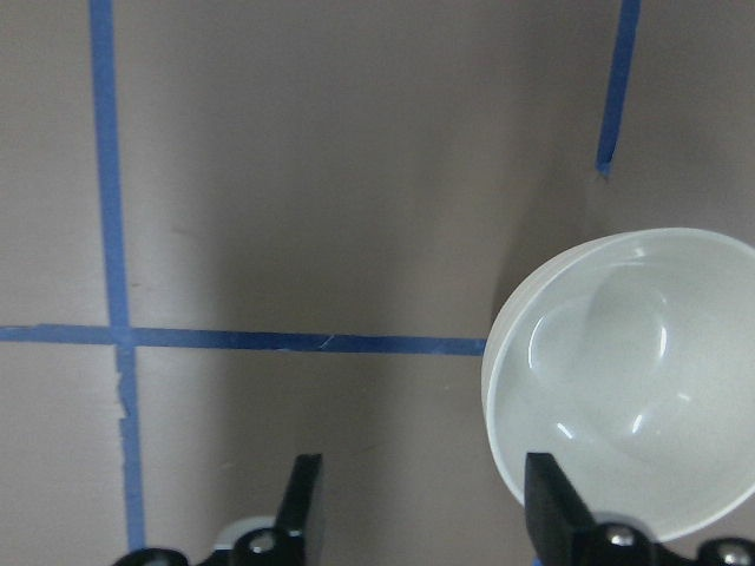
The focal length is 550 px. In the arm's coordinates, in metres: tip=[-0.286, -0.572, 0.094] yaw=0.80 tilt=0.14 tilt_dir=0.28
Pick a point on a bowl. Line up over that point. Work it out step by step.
Bowl: at (619, 356)
Where the gripper would land: (374, 346)
Error right in the image ≈ 0.136 m
Error up in the image ≈ -0.011 m
Image right, in the arm's axes = (cos(yaw), sin(yaw)) = (cos(0.80), sin(0.80)) = (0.697, 0.717)
Image up, in the arm's axes = (-sin(yaw), cos(yaw)) = (-0.717, 0.697)
Move = error right × image right + error up × image up = 0.136 × (0.697, 0.717) + (-0.011) × (-0.717, 0.697) = (0.103, 0.090) m
Target = tip + move = (-0.286, -0.572) + (0.103, 0.090) = (-0.183, -0.482) m
Distance to move = √(0.103² + 0.090²) = 0.137 m
Lined up before moving (within 0.02 m)? 0.137 ≥ 0.02, so no
